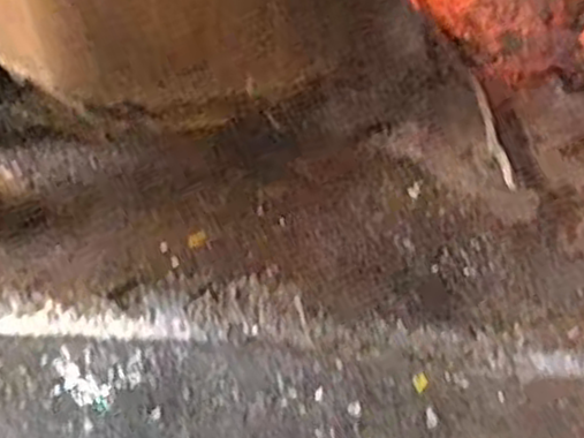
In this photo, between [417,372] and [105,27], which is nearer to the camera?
[417,372]

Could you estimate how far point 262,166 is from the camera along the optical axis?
6.230 feet

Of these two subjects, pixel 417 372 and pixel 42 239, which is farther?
pixel 42 239

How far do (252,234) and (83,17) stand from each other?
0.561 metres

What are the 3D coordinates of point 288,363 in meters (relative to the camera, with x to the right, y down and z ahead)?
(-0.005, 0.270, 1.612)

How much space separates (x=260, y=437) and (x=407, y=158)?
75.0 cm

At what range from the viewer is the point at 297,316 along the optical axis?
1738 millimetres

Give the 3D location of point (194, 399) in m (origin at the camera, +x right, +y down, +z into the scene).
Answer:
(-0.175, 0.326, 1.567)

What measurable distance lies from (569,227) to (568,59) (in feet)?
1.656

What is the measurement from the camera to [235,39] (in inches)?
73.87

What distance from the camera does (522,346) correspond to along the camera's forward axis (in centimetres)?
168.0

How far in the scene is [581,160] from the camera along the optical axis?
1991 mm

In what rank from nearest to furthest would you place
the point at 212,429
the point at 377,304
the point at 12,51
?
the point at 212,429 → the point at 377,304 → the point at 12,51

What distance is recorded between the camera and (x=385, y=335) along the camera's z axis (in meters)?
1.711

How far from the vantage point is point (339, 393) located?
1.574 m

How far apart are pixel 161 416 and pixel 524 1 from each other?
1.472 metres

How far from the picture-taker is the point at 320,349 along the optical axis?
171.2 centimetres

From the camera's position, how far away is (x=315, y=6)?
1943mm

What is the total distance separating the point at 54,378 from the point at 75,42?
2.371ft

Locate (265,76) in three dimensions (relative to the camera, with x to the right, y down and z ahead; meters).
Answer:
(-0.055, -0.308, 1.929)

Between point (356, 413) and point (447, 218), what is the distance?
20.51 inches

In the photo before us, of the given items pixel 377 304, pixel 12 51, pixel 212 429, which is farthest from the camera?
pixel 12 51

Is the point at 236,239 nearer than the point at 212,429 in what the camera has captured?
No
